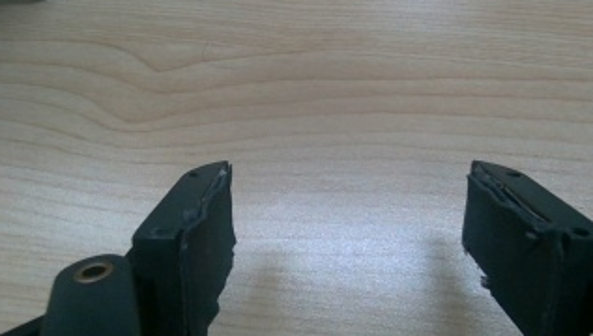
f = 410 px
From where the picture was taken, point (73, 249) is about 13.8 cm away.
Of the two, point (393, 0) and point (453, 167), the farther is point (393, 0).
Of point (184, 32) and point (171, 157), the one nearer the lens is point (171, 157).
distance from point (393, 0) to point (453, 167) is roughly 8.0 cm
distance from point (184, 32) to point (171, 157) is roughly 6.1 cm
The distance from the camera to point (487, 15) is 16.1 cm.
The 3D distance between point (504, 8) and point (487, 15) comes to 0.8 cm.
